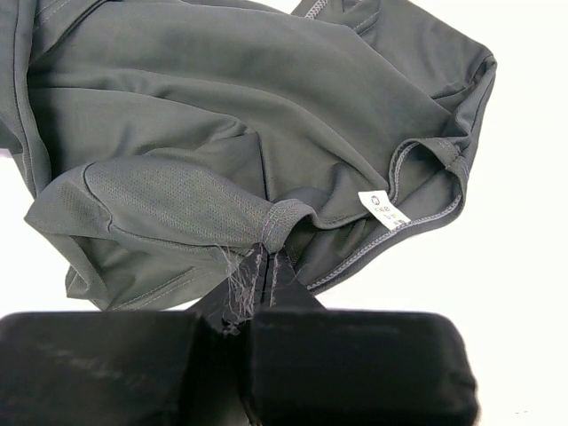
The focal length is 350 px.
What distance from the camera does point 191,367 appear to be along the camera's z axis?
0.037m

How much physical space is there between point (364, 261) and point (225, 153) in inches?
4.60

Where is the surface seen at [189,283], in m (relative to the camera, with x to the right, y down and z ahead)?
(-0.063, 0.045, 0.231)

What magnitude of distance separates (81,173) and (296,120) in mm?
143

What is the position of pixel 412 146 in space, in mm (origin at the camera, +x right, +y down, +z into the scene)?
(94, -51, 254)

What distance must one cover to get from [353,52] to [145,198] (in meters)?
0.179

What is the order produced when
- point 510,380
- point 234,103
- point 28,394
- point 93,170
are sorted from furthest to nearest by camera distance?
point 510,380, point 234,103, point 93,170, point 28,394

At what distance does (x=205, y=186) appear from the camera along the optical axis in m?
0.181

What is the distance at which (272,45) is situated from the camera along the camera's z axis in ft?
0.793

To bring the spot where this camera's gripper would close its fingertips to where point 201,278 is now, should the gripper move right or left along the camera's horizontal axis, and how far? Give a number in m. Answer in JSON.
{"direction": "left", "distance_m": 0.049}

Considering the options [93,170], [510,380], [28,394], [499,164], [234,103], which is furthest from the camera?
[499,164]

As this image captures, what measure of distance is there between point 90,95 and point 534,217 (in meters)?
0.358

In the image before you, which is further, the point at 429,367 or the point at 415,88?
the point at 415,88

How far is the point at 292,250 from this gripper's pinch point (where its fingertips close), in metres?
0.052

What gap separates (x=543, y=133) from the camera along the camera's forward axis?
30.5 centimetres

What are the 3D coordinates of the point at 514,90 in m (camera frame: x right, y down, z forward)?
(0.205, -0.111, 0.307)

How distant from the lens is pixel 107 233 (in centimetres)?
20.5

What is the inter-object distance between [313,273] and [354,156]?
0.100 m

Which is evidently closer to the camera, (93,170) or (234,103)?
(93,170)

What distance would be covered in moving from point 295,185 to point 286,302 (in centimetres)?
17.3

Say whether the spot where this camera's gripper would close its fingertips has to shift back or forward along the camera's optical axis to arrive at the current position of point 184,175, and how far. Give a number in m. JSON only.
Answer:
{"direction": "forward", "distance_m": 0.035}

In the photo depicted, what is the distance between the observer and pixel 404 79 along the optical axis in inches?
10.10

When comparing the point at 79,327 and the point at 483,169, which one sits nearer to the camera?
the point at 79,327

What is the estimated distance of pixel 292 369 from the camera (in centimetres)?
3.1

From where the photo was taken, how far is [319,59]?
0.247 metres

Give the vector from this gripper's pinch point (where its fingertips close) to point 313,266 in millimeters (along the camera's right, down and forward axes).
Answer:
(23, 12, 46)

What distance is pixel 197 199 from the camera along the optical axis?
0.180 m
